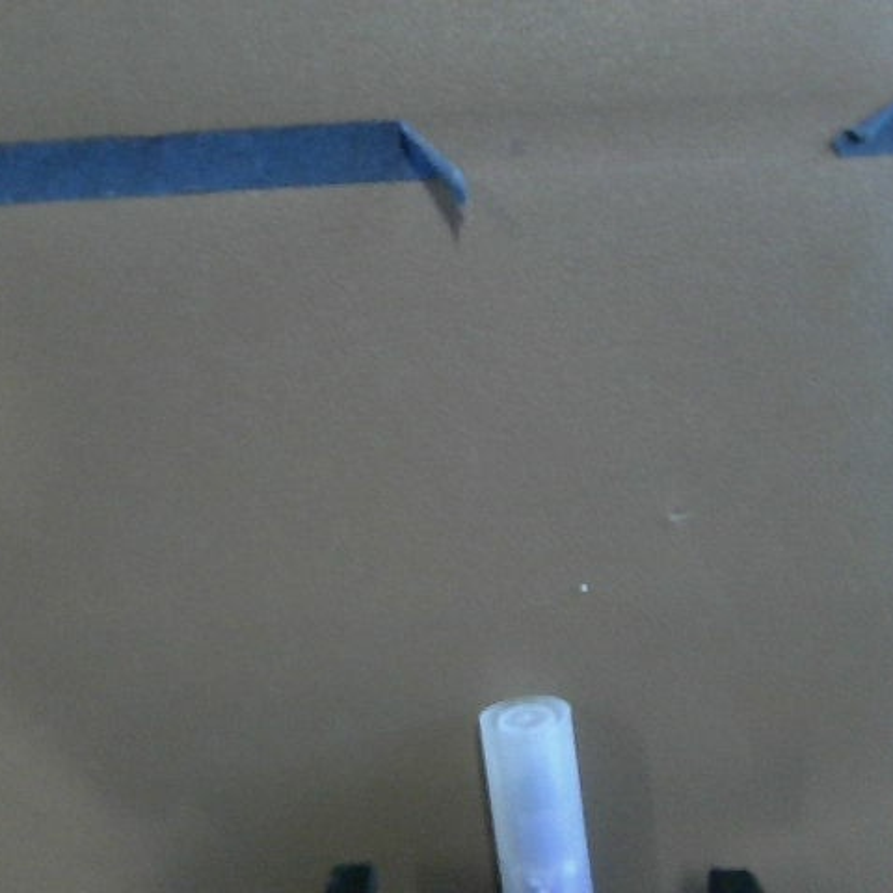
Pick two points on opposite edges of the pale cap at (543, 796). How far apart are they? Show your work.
True size ≈ 1.6 cm
Opposite edges: (488, 803), (580, 792)
Apparent size = sqrt((580 - 488)^2 + (803 - 792)^2) = 93 px
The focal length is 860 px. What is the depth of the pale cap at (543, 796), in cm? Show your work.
Depth = focal length * true size / apparent size = 860 * 1.6 / 93 = 14.8 cm
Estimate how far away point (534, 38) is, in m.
0.14
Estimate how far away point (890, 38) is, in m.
0.14
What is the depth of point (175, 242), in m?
0.15
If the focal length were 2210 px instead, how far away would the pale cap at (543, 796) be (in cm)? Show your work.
Depth = focal length * true size / apparent size = 2210 * 1.6 / 93 = 38.0 cm
